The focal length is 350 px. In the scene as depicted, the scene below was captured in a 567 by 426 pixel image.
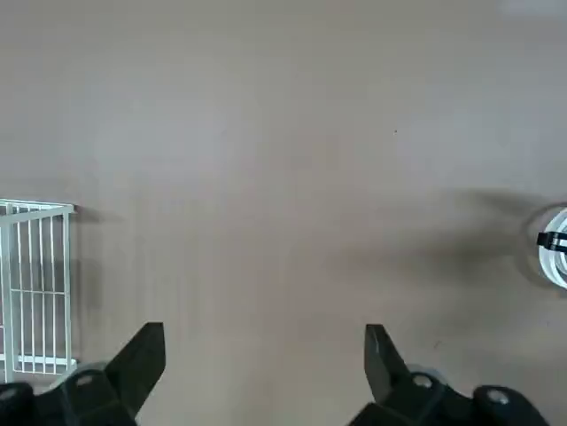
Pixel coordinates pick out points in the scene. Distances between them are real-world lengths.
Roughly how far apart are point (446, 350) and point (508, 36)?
0.55 m

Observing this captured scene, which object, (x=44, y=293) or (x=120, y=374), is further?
(x=44, y=293)

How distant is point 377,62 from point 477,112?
19.0 centimetres

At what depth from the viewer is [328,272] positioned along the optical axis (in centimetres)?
61.7

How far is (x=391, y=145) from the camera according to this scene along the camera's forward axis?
59.0 cm

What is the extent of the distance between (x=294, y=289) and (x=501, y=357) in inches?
15.87

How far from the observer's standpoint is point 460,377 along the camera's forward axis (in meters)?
0.63

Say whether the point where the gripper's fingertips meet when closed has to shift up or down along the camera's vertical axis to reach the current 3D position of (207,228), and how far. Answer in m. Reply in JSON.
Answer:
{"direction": "up", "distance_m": 0.032}

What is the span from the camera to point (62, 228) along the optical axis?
611 millimetres

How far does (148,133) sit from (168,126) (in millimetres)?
38

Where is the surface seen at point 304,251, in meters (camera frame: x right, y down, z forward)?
(0.034, 0.060, 0.614)

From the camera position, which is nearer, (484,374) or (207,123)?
(207,123)

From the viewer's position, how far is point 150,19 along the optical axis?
1.887 feet

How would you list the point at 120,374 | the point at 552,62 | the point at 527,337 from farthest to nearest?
the point at 527,337, the point at 552,62, the point at 120,374

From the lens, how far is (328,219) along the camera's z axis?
1.992ft

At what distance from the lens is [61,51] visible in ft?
1.91

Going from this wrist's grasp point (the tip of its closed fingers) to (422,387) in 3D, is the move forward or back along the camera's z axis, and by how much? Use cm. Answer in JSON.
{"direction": "back", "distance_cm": 6.4}

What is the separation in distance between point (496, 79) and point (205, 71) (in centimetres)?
49.2

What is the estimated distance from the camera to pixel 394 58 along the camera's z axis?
57.4 cm

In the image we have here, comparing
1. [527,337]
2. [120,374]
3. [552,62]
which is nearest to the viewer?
[120,374]

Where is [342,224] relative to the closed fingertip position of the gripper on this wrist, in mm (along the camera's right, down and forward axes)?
(109, -40, 451)

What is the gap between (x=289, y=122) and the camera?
0.59 m

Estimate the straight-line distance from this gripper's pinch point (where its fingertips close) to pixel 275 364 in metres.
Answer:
0.53

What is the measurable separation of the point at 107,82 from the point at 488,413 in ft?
2.22

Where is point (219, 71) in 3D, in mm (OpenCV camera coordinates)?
(-112, -249, 582)

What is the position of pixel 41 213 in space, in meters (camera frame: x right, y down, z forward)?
(-0.383, -0.007, 0.535)
